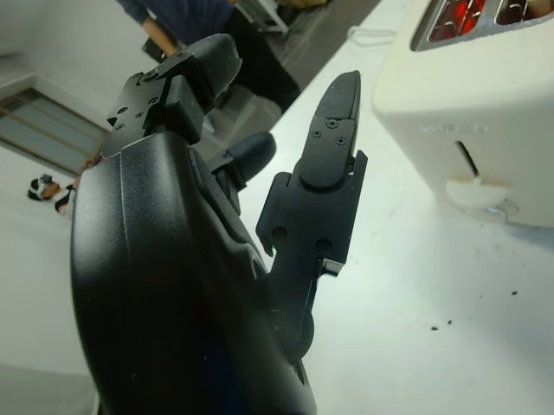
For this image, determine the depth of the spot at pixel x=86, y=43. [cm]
299.7 centimetres

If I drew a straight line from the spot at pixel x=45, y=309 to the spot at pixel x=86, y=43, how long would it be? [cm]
298.9 centimetres

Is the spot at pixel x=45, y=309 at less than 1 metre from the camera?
no

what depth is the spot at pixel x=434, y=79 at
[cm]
15.3 centimetres

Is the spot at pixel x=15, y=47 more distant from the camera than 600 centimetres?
no

